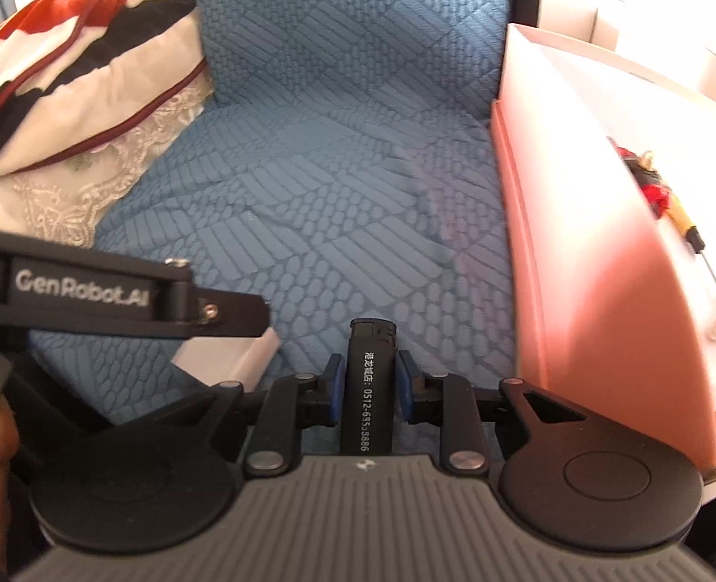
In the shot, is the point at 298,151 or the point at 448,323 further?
the point at 298,151

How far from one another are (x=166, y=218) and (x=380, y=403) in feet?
0.795

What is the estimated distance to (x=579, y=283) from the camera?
4.57 inches

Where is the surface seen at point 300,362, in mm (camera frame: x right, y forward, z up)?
(-32, 184, -39)

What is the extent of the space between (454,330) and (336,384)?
0.105 m

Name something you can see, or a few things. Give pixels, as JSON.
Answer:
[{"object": "lace-trimmed cushion", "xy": [84, 109]}]

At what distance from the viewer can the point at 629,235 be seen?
79 millimetres

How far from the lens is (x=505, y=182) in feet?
0.803

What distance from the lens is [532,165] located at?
0.608 ft

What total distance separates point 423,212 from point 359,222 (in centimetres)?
4.7

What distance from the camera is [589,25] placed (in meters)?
0.715

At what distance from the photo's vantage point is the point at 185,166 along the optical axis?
304 millimetres

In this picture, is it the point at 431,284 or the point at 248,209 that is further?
the point at 248,209

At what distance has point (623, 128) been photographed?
0.830 feet

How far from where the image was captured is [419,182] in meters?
0.260

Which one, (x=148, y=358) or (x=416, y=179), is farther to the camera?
(x=416, y=179)

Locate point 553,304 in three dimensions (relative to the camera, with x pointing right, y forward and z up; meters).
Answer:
(0.091, 0.142, -0.007)

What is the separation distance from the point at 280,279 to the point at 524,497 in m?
0.192
